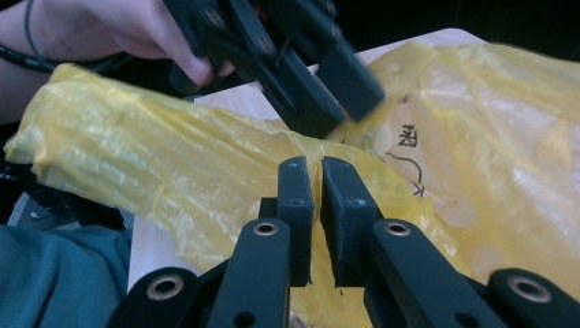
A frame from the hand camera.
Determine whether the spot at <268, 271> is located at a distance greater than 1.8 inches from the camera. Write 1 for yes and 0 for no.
1

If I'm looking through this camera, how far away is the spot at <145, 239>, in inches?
~13.0 inches

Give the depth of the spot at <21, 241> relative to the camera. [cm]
~28.7 centimetres

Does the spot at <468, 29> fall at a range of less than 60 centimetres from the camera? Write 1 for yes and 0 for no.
0

